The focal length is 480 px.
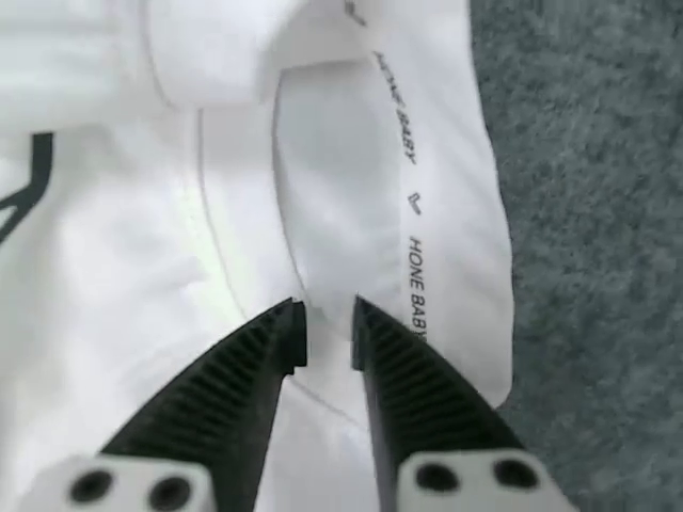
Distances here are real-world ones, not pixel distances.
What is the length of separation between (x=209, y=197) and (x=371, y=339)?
0.054m

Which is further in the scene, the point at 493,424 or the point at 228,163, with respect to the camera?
the point at 228,163

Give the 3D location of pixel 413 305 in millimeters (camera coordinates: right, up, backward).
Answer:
(21, -15, -131)

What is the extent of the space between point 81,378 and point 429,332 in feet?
0.317

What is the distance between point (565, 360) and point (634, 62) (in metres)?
0.080

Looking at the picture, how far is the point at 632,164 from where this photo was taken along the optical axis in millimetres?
126

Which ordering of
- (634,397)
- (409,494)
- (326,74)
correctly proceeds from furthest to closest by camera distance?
(634,397) → (326,74) → (409,494)

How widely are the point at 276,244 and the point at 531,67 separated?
7.7cm

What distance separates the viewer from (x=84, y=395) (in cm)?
13.5

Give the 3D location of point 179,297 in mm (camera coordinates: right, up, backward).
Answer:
(-42, -13, -131)

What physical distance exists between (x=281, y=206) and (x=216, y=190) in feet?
0.056

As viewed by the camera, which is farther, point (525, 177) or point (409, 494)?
point (525, 177)

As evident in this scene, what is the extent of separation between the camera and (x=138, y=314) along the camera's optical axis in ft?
0.431

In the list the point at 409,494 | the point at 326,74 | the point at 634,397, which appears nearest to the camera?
the point at 409,494

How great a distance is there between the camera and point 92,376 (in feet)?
0.441

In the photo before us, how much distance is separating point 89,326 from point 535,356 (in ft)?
0.407

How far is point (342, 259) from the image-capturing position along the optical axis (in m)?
0.129

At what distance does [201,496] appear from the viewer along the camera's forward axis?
7.0 centimetres

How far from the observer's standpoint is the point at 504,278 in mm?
127

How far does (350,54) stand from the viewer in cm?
10.9

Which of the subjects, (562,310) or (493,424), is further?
(562,310)

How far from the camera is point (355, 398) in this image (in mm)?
139

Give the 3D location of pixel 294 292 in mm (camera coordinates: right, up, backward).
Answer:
(-11, -12, -130)
